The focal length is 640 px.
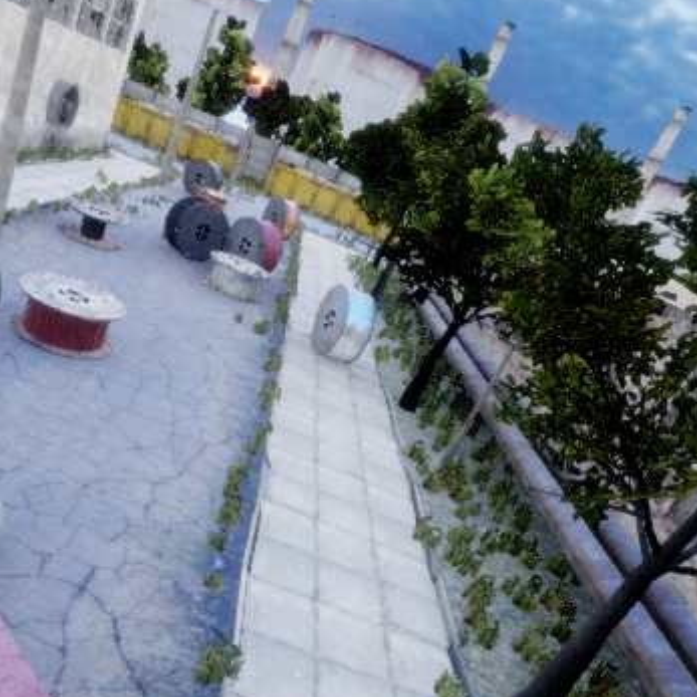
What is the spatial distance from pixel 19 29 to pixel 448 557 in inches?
922

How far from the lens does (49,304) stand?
11275mm

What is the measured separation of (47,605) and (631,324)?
6.21 metres

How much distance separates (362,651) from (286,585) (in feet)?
4.24

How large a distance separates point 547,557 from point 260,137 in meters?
51.4

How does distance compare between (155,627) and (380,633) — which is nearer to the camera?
(155,627)

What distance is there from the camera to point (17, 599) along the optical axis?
612 cm

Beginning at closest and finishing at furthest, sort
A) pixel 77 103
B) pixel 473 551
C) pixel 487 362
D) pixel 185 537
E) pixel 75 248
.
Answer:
pixel 185 537
pixel 473 551
pixel 75 248
pixel 487 362
pixel 77 103

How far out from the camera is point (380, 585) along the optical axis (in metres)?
9.42

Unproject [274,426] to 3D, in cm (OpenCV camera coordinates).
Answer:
(-156, 161, 1287)

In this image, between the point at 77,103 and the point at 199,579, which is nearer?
the point at 199,579

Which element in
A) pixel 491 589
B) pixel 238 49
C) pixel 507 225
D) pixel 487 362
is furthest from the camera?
pixel 238 49

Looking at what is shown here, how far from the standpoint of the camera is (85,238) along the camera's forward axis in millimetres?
19363

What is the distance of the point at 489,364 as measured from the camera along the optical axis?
21.1 m

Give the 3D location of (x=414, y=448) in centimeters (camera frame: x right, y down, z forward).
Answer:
(138, 226, 1440)

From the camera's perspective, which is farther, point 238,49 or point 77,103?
point 238,49

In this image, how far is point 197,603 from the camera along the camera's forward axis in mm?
7313

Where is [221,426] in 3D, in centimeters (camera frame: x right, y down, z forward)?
(-243, 149, 1184)

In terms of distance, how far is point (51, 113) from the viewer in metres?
27.4

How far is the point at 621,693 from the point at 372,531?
13.9 ft

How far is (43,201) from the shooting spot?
841 inches

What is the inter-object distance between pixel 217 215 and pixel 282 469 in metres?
13.4

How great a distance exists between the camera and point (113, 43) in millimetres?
33164
